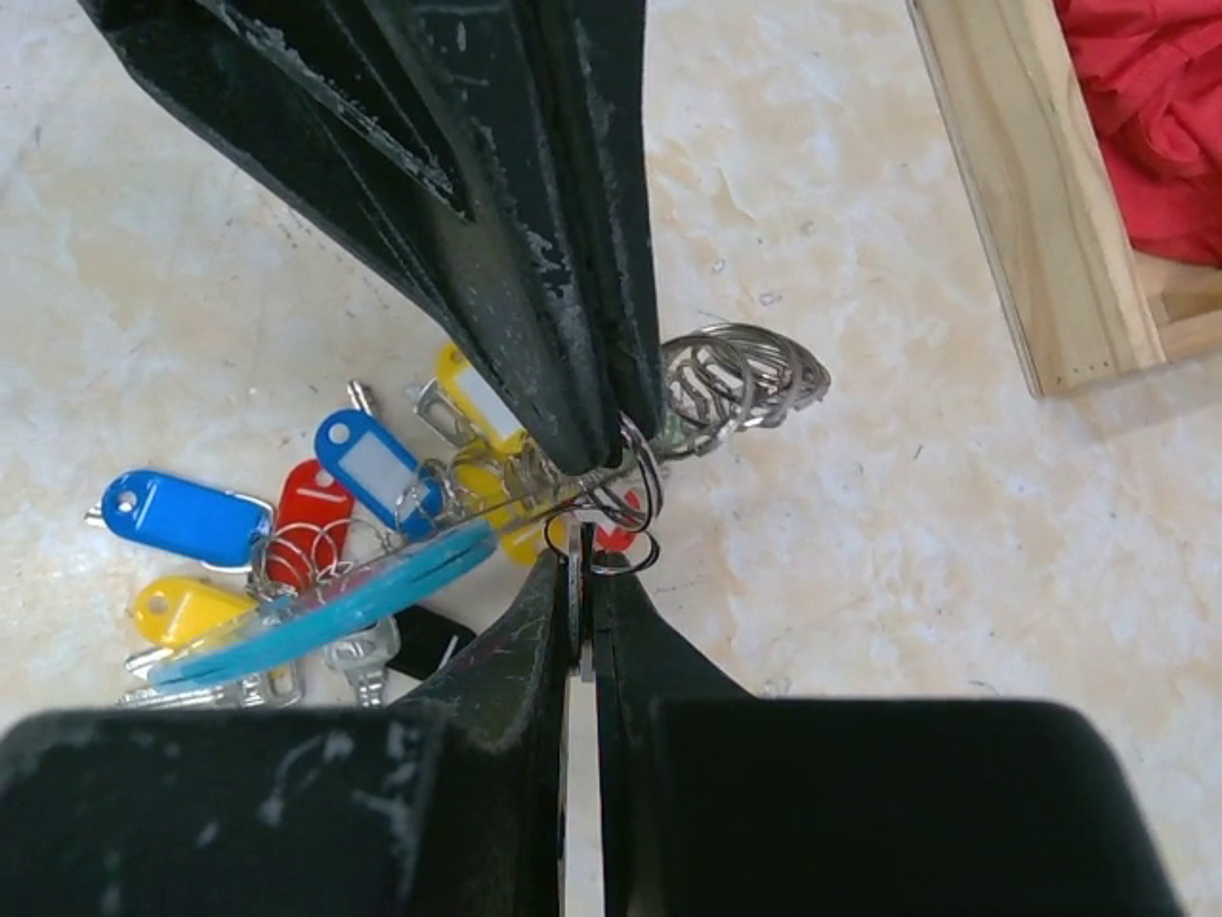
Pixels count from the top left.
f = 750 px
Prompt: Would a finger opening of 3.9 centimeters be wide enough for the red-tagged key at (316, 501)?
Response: Yes.

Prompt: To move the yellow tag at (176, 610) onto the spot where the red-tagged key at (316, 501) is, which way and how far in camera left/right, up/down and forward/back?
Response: Right 3.6 centimeters; up 3.2 centimeters; forward 1.7 centimeters.

